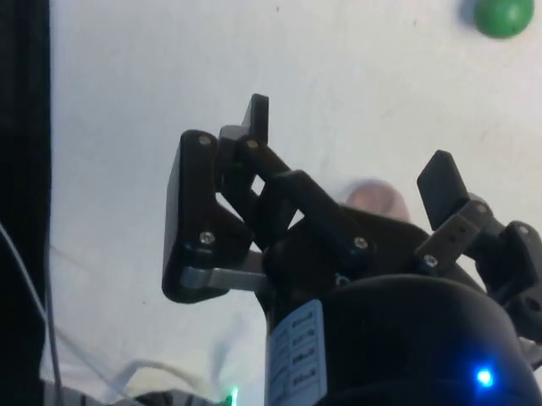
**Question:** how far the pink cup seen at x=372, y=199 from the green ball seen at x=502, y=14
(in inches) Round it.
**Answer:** Roughly 8 in in a straight line.

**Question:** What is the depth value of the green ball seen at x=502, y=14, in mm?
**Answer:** 395 mm from the camera.

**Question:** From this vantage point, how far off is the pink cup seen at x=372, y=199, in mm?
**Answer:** The camera is 524 mm from the pink cup seen at x=372, y=199.

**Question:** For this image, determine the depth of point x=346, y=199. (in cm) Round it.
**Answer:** Looks like 54 cm.

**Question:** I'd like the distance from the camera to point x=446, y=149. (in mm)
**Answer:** The camera is 502 mm from point x=446, y=149.

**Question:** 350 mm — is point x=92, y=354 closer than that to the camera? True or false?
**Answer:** False

